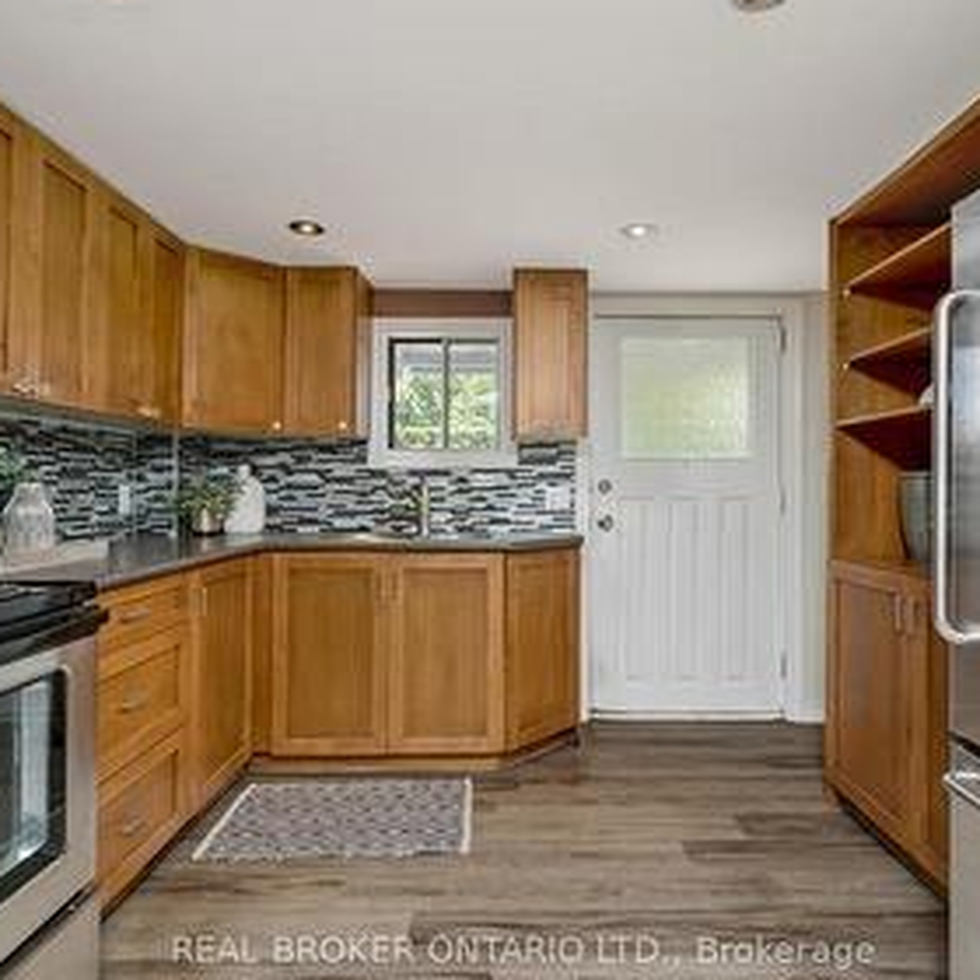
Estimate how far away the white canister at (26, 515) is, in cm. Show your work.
Edges: (29, 481), (29, 557)
Physical span ≈ 20.9 cm
Apparent span = 557 − 481 = 76 px
Focal length ≈ 830 px
Depth = focal length × physical span / apparent span = 830 × 20.9 / 76 = 228.2 cm
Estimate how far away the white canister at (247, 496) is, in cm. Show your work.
Edges: (248, 464), (233, 536)
Physical span ≈ 32.7 cm
Apparent span = √((248 − 233)² + (536 − 464)²) = 74 px
Depth = focal length × physical span / apparent span = 830 × 32.7 / 74 = 366.8 cm
